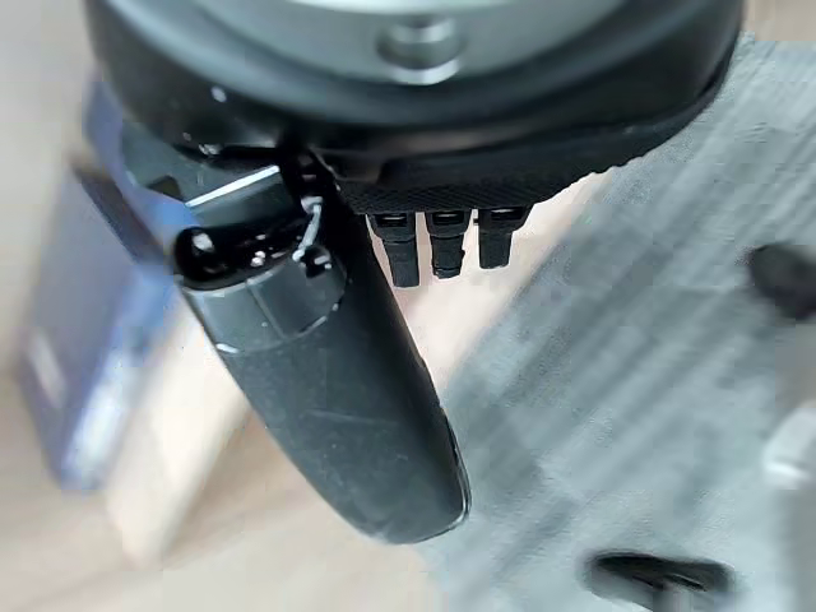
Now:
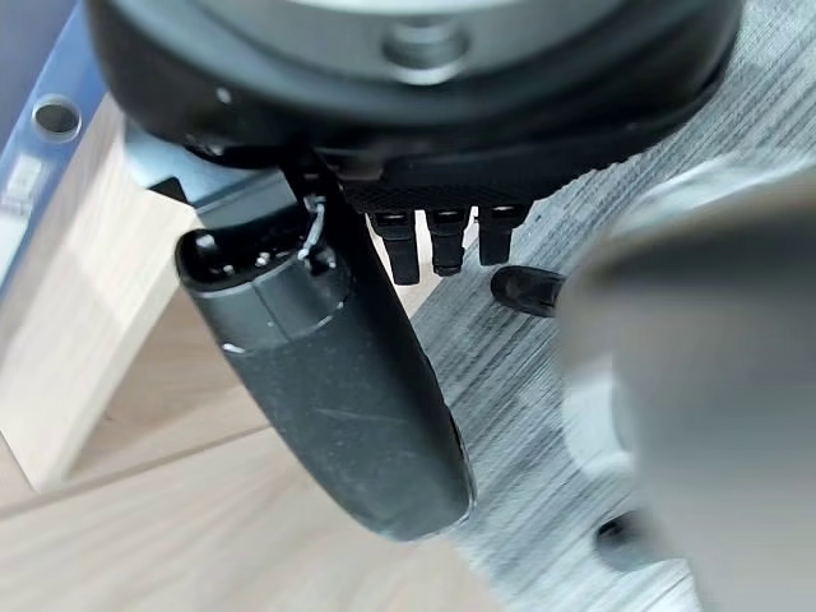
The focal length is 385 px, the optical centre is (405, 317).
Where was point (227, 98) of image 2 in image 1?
on the gripper
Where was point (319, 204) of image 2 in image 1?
on the gripper
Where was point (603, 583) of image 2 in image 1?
out of view
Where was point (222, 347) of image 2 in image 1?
on the gripper
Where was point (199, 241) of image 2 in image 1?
on the gripper
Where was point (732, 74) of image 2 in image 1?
[749, 148]
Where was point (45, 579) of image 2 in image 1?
out of view
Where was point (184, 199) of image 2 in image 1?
on the gripper
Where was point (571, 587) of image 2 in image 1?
out of view
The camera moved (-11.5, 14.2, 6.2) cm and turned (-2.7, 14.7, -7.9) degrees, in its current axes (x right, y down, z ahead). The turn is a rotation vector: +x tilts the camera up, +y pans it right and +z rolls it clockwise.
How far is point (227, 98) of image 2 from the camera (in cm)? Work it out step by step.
Match in image 1: it moves with the camera, so can't triangulate
Depth ≈ 4.7 cm
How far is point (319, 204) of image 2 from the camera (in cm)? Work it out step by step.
Match in image 1: it moves with the camera, so can't triangulate
Depth ≈ 6.1 cm
